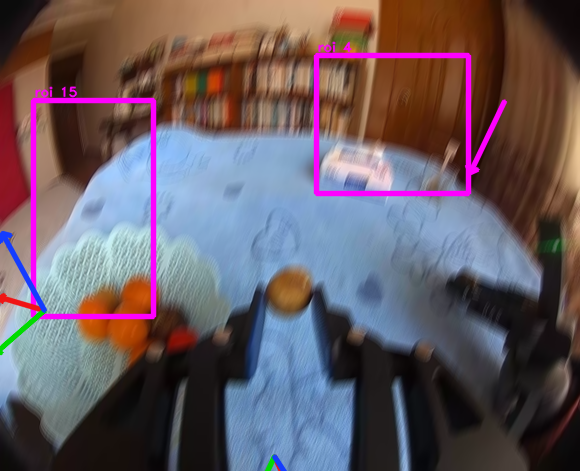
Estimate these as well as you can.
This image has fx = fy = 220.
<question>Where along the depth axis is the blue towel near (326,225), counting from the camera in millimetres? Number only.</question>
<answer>301</answer>
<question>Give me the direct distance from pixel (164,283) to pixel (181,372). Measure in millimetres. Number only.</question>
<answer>155</answer>
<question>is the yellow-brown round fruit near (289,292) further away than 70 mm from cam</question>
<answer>Yes</answer>
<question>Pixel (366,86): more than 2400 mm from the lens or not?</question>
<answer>No</answer>
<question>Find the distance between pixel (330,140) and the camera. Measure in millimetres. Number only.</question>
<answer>511</answer>
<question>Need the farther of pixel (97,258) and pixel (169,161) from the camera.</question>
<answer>pixel (169,161)</answer>
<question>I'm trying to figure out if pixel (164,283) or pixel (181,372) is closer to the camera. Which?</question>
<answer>pixel (181,372)</answer>
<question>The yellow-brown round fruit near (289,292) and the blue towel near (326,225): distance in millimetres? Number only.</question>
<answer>200</answer>
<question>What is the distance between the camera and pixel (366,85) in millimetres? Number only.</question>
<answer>1073</answer>
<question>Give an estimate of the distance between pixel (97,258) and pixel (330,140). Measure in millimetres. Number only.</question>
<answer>527</answer>
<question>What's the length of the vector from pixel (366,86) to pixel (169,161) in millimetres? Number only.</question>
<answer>1308</answer>
